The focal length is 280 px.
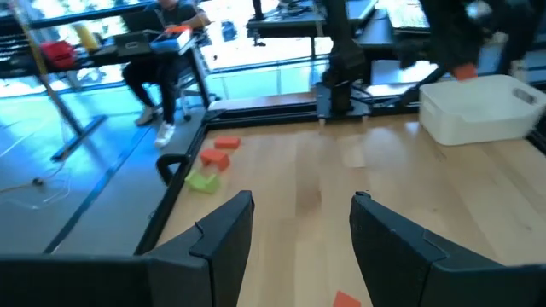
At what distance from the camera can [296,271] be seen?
0.41 metres

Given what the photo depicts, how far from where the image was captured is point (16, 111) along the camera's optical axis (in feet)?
11.11

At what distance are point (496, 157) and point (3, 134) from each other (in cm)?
408.9

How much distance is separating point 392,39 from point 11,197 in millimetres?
2699

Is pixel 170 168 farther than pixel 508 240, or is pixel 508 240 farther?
pixel 170 168

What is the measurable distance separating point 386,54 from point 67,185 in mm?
2319

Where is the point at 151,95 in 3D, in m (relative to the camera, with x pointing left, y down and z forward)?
(1.261, -0.618, 2.800)

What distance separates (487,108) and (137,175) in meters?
2.09

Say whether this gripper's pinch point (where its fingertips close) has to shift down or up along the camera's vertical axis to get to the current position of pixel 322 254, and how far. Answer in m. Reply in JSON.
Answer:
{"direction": "down", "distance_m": 0.131}

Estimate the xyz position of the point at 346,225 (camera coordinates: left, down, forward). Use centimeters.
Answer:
(-11.8, 11.4, 45.8)

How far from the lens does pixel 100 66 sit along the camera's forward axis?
196.7 cm

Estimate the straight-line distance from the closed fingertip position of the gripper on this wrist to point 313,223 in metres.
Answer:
0.38

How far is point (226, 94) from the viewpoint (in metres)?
2.77

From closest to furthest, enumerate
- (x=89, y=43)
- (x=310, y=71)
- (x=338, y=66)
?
(x=338, y=66), (x=89, y=43), (x=310, y=71)

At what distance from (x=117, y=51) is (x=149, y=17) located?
0.47 meters

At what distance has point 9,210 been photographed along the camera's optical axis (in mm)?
1920

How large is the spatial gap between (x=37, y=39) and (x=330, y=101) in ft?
8.46

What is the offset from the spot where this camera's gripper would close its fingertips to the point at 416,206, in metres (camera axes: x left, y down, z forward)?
(-0.231, 0.066, 0.359)

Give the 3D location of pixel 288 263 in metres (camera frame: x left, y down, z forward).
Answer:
(-0.020, 0.162, 0.417)

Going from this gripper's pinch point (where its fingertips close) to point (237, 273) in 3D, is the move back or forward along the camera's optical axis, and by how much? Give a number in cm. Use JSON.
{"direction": "back", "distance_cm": 2.8}

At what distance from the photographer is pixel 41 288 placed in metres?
0.04

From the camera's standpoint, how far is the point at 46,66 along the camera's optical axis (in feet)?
6.39

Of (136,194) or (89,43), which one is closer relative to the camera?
(136,194)

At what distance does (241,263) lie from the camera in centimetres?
8.7

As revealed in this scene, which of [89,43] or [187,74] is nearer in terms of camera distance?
[89,43]

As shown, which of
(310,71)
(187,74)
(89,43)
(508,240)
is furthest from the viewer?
(310,71)

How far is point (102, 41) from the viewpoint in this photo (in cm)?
215.9
